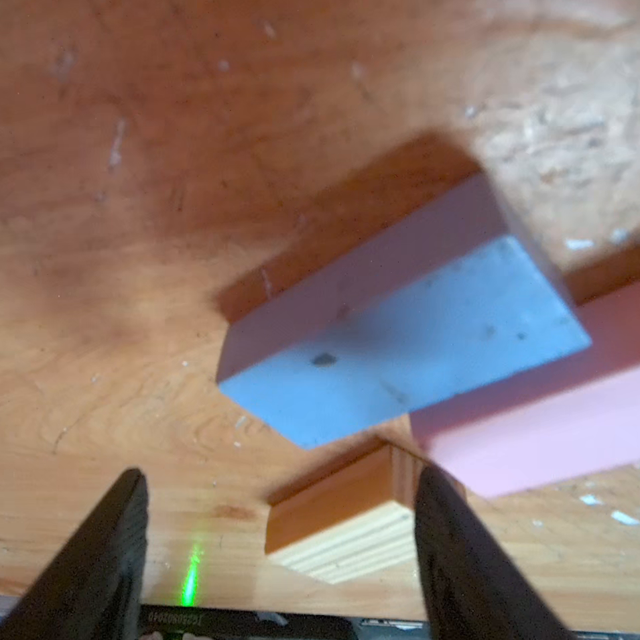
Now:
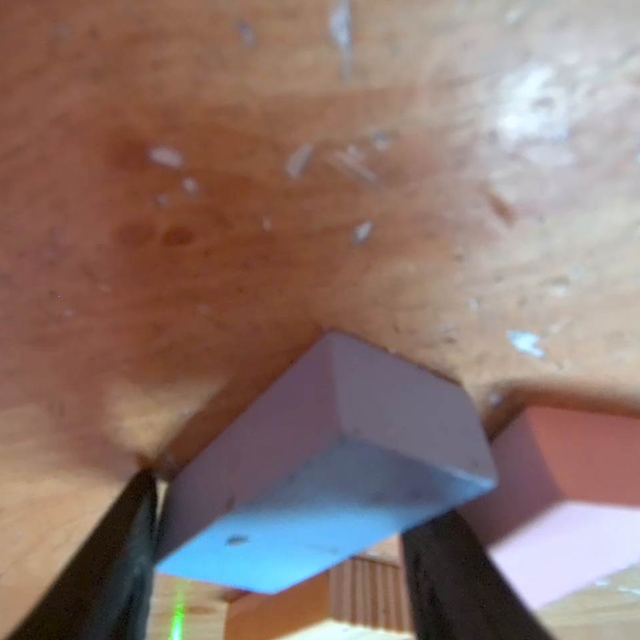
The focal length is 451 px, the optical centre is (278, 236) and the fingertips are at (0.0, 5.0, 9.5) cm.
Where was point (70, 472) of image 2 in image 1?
[165, 294]
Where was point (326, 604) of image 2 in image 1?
[390, 488]
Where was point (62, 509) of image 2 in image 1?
[144, 347]
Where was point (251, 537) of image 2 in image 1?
[339, 361]
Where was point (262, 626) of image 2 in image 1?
[311, 519]
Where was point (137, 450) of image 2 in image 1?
[239, 269]
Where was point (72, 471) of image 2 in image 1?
[169, 292]
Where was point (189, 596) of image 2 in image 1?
[231, 493]
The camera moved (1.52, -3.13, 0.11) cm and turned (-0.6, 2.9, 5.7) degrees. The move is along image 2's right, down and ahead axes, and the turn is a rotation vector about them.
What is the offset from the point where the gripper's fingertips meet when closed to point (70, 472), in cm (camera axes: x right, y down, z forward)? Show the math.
Match in image 1: (165, 294)
Lens distortion: small
Corrected for the turn = (165, 294) rotated by (0.6, -2.9, -5.7) degrees = (147, 302)
Disparity in y = 302 − 472 = -170 px
Pixels from centre = 302 − 236 = 66 px
Depth = (focal length × move down − pixels from centre × move ahead) / disparity = (451 × (-3.13) − 66 × 0.11) / (-170) = (-1411.63 − 7.26) / (-170) = -1418.89 / (-170) = 8.3 cm
Right of the camera ≈ -3.9 cm
Down from the camera ≈ 4.1 cm
From the fingertips = (right, down, depth) − fingertips = (-3.9, 4.1, 8.3) − (0.0, 5.0, 9.5) = (-3.9, -0.9, -1.2) cm
Is that point where the fingertips would close? maybe
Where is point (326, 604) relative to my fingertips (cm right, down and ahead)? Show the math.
Match in image 1: (390, 488)
Lens distortion: small
Corrected for the turn = (390, 488) rotated by (0.6, -2.9, -5.7) degrees = (389, 468)
Disparity in y = 468 − 604 = -136 px
Pixels from centre = 468 − 236 = 232 px
Depth = (focal length × move down − pixels from centre × move ahead) / disparity = (451 × (-3.13) − 232 × 0.11) / (-136) = (-1411.63 − 25.52) / (-136) = -1437.15 / (-136) = 10.6 cm
Right of the camera ≈ 1.1 cm
Down from the camera ≈ 8.1 cm
From the fingertips = (right, down, depth) − fingertips = (1.1, 8.1, 10.6) − (0.0, 5.0, 9.5) = (1.1, 3.1, 1.1) cm
Is that point where the fingertips would close? no
